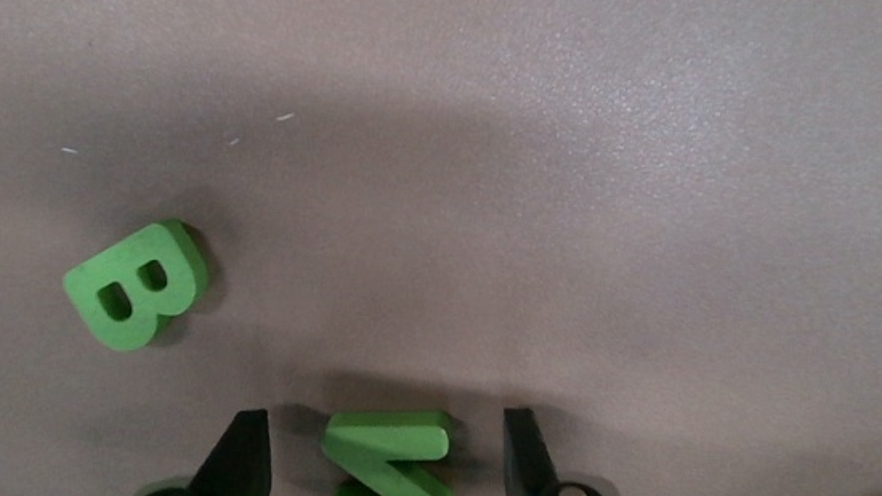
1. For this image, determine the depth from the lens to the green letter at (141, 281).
Roughly 15.0 cm.
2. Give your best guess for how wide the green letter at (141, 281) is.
Probably around 2.3 cm.
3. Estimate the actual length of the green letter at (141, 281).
Around 3.2 cm long.
